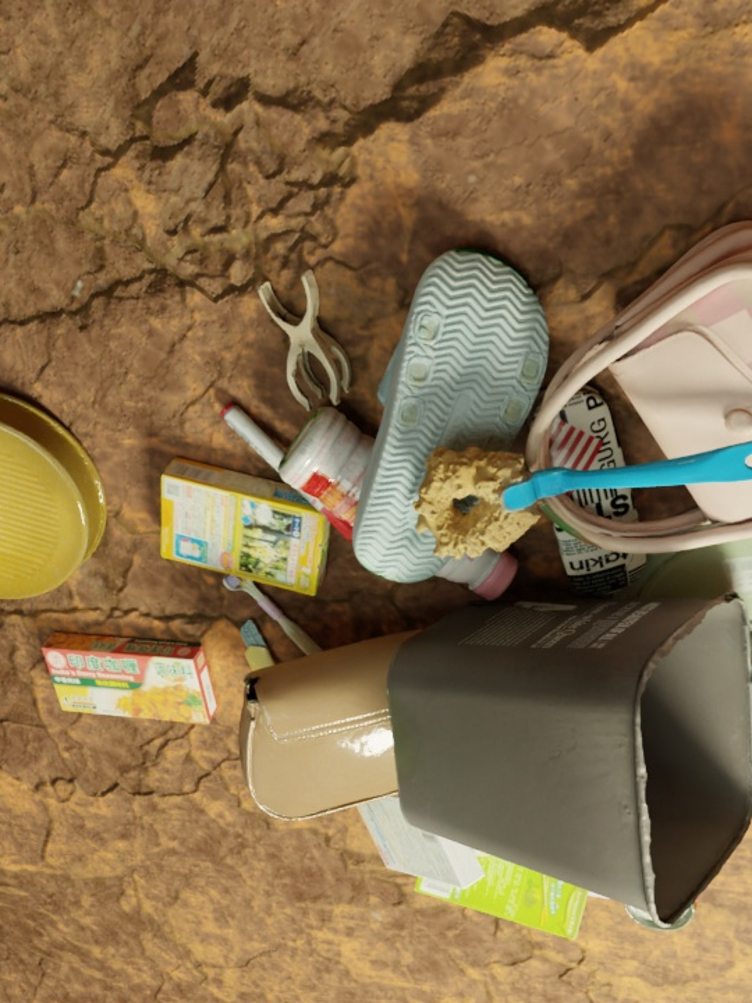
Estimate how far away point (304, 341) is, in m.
0.921
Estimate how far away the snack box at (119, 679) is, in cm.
119.3
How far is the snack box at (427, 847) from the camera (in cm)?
113.1
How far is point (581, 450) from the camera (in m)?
0.904
